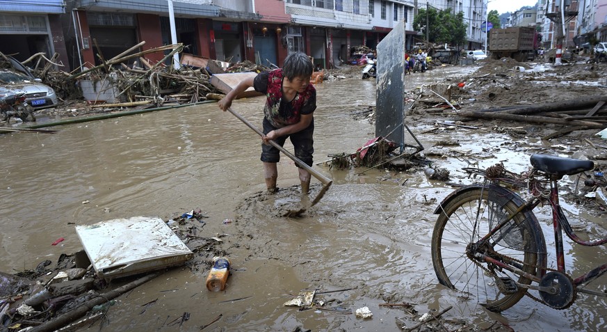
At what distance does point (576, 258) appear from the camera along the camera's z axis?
2.71 meters

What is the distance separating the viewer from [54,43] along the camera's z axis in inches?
662

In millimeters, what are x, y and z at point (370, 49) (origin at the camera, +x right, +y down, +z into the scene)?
(6166, -10726, 37281)

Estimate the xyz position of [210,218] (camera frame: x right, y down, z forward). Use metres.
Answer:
(-0.88, 0.50, 3.83)

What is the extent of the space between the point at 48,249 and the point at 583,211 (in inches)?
179

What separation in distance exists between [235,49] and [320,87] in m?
9.88

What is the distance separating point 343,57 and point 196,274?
3712 centimetres

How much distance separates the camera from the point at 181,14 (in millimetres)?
20344

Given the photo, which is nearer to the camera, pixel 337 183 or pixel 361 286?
pixel 361 286

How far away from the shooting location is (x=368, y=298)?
2.41 m

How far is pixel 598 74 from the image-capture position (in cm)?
1467

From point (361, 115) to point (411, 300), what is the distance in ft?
24.8

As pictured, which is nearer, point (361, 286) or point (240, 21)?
point (361, 286)

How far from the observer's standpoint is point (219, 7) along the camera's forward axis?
22.6 m

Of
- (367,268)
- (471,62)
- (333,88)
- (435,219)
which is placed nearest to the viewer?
(367,268)

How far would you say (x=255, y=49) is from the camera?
1073 inches

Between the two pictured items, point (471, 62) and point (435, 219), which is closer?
point (435, 219)

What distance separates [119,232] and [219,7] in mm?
21949

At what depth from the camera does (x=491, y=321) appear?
84.7 inches

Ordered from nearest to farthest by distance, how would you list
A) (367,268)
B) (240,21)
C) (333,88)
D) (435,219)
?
(367,268)
(435,219)
(333,88)
(240,21)

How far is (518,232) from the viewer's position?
210 cm

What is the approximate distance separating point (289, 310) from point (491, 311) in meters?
1.12

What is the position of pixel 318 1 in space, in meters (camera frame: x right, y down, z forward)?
(1.23, -13.16, 32.38)
